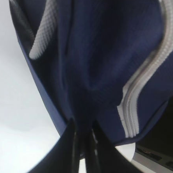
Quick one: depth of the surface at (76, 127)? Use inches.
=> 4.0 inches
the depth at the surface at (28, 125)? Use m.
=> 0.326 metres
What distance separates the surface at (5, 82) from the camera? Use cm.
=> 32.6 centimetres
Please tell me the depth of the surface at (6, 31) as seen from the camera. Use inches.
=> 12.9 inches
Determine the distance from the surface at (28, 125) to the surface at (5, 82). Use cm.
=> 8.2 centimetres
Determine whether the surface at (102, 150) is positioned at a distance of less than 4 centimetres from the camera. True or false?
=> false
